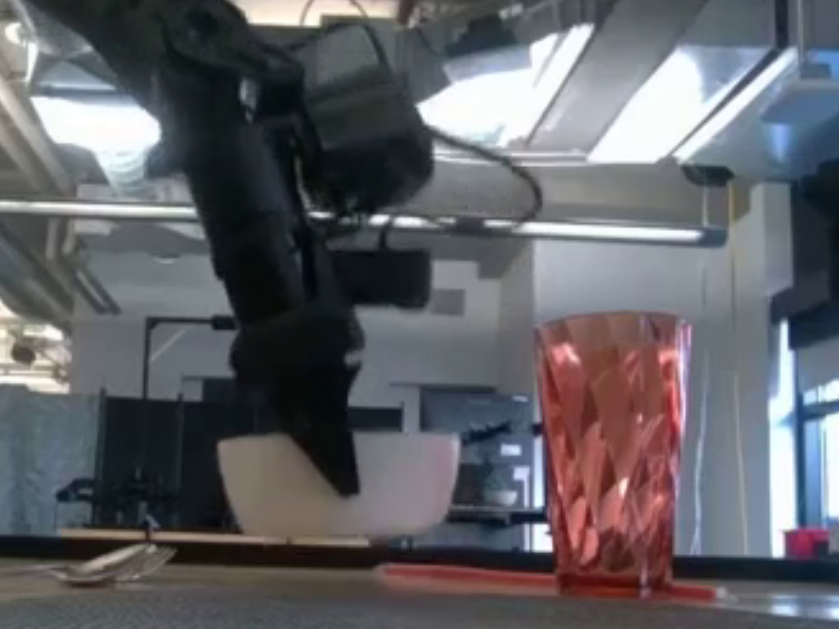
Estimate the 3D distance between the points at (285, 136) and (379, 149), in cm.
5.6
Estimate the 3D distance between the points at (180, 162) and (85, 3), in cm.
9.3
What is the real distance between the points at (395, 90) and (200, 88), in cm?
10.8
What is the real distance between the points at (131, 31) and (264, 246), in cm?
12.8
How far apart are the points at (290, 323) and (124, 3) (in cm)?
20.1
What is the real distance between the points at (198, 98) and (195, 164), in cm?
3.7
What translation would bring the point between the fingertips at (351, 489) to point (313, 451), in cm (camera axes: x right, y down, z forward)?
-2.2, -2.2, -1.4
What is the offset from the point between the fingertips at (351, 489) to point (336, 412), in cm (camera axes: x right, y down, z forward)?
-0.9, -4.3, -1.9
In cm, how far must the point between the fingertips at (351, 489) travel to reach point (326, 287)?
11.6
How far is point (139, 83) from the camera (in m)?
0.463
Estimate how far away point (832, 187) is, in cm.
37.0
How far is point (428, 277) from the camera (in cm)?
44.6
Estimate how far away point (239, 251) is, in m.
0.443
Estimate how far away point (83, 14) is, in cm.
44.5
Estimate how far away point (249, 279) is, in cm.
44.4
